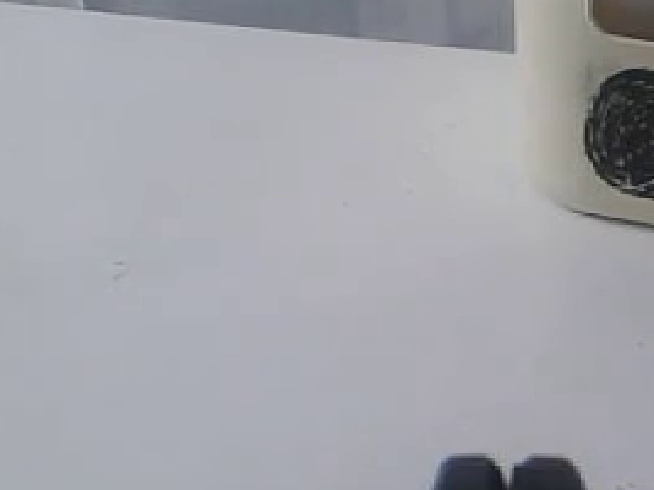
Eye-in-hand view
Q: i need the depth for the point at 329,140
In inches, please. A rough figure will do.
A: 27
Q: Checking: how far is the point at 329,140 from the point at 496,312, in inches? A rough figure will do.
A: 8
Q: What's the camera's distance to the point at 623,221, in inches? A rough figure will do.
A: 23
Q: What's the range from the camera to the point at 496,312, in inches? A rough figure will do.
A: 21
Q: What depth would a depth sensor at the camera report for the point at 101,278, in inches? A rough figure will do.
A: 22
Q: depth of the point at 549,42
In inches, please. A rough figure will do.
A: 22
